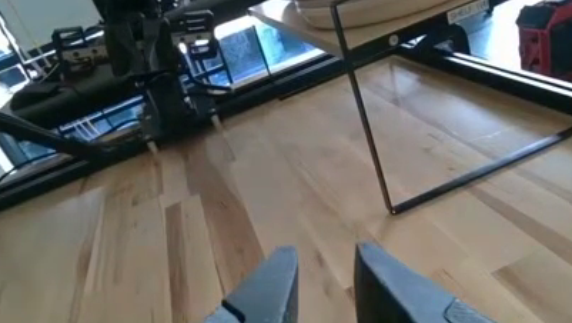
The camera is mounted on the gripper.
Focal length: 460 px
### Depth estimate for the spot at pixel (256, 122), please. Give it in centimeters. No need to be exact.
Maybe 70cm.

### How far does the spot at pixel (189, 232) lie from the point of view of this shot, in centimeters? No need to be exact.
48cm or so.

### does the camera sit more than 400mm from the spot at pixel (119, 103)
Yes.

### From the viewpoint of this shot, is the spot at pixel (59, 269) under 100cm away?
Yes.

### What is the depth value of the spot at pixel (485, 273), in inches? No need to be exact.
The depth is 12in.

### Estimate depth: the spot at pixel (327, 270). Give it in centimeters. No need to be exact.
Close to 36cm.

